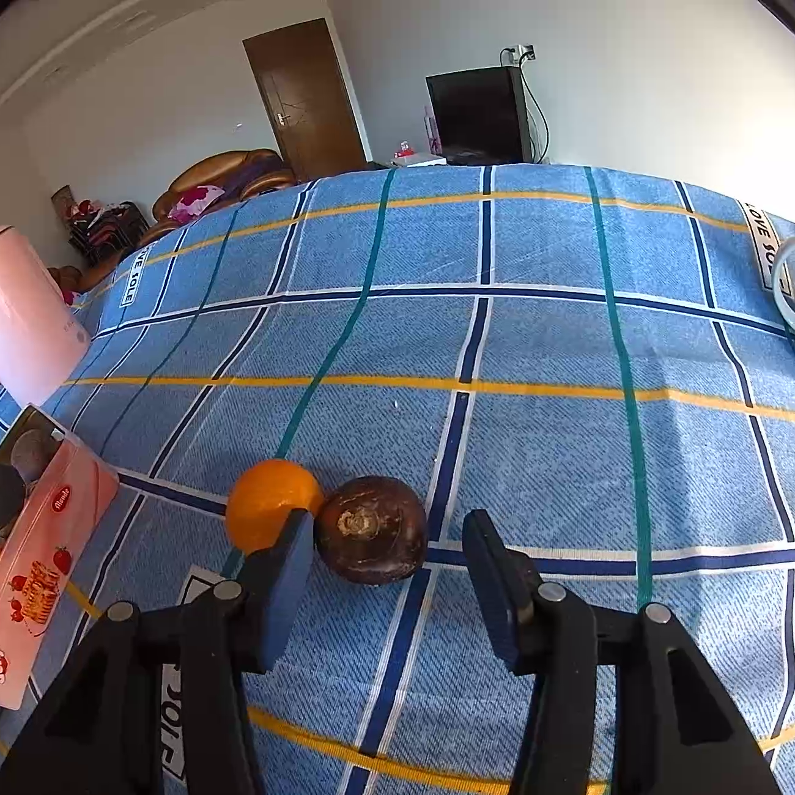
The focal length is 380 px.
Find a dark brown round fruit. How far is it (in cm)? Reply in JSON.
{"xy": [369, 531], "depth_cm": 11.5}
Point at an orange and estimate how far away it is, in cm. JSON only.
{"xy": [274, 487], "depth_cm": 12.4}
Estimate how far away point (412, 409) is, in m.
0.170
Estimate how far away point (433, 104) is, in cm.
141.5
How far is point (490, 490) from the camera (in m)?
0.136
